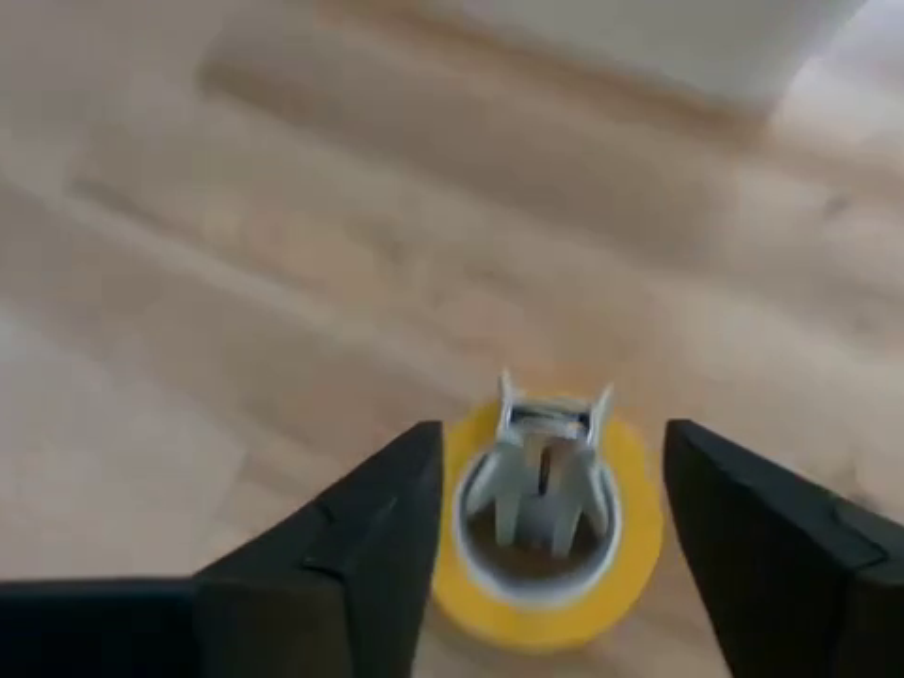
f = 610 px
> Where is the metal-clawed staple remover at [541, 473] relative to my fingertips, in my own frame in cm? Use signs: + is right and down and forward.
[-0.3, 2.7, 3.2]
